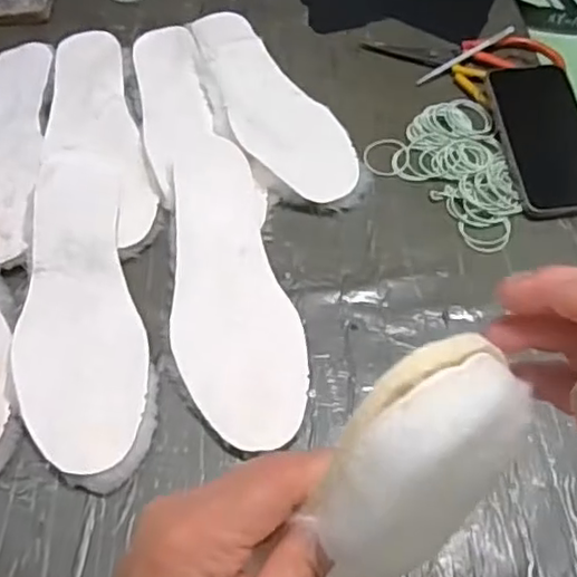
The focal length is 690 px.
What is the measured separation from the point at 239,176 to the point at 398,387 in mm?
393

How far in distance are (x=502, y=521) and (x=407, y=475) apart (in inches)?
11.06

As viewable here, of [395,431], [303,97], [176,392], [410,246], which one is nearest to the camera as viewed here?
[395,431]

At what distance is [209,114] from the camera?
0.62 m

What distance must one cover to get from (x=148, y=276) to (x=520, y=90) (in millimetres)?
372

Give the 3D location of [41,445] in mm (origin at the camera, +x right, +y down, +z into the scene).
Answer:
(-163, 103, 473)

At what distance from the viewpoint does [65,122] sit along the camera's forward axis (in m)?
0.62

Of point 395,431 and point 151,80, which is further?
point 151,80

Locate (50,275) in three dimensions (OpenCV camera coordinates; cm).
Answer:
(-18.2, -1.1, 53.7)

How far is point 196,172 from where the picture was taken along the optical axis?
1.882 feet

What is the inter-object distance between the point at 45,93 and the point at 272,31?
23.6cm

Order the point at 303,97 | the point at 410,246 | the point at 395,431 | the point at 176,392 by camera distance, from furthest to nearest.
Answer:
the point at 303,97 → the point at 410,246 → the point at 176,392 → the point at 395,431

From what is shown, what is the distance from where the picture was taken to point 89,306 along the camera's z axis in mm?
522

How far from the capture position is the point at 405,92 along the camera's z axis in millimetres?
650

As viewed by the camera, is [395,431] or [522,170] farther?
[522,170]

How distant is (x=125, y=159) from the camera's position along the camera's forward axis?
23.14 inches

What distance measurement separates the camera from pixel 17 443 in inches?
18.84

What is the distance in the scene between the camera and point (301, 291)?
21.54 inches

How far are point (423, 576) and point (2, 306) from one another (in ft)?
1.15

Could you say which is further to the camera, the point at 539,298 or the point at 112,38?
the point at 112,38

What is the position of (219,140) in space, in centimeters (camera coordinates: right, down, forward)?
(-6.0, -12.9, 59.6)

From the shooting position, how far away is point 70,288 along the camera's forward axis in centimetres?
53.1

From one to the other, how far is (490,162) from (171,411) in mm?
339
